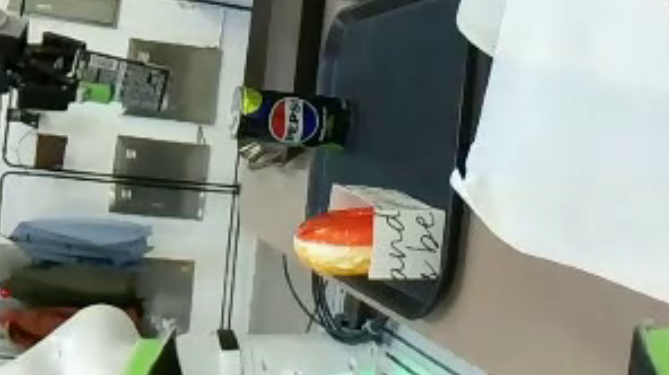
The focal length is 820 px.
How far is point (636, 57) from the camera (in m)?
0.380
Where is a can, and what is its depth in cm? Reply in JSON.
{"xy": [285, 118], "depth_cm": 77.2}
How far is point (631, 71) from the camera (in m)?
0.381
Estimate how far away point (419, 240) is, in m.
0.579
